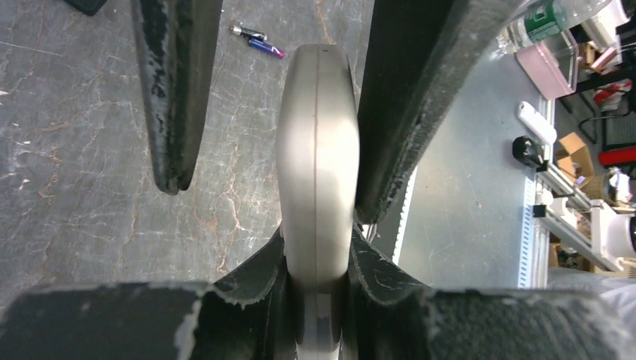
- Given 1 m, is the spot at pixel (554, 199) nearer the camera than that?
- yes
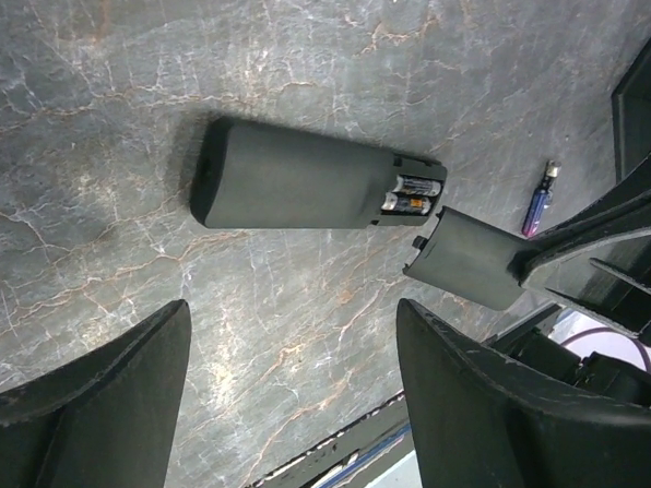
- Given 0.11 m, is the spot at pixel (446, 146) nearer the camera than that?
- no
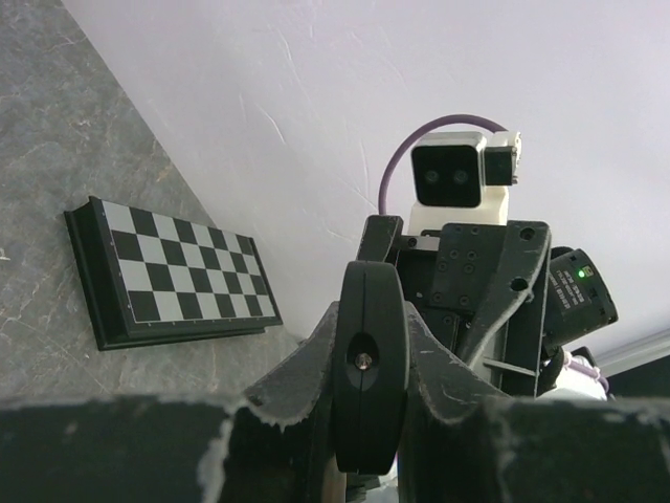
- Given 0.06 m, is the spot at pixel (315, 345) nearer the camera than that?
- no
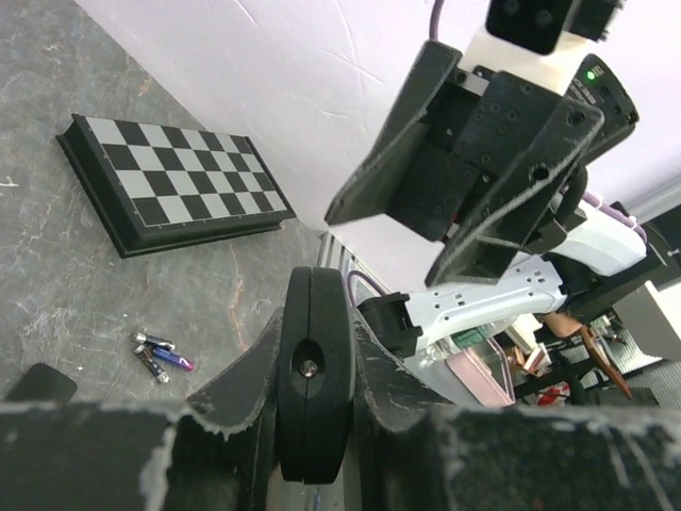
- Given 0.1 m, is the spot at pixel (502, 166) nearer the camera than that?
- no
